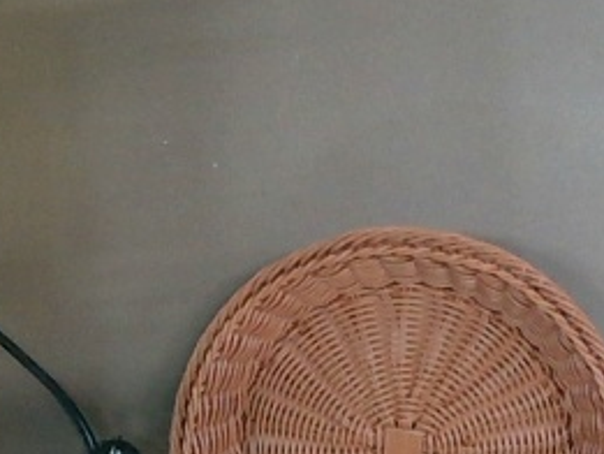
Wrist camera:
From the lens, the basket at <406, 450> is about 58.0cm away.
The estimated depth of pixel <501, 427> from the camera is 56.9cm.
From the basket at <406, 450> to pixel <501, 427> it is 6.5cm.
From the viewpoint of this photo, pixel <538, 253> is 58.0cm away.
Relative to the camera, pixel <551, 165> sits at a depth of 57.8cm.
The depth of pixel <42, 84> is 63.6cm.
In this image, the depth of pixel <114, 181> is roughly 62.8cm.
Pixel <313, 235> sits 60.6cm from the camera.
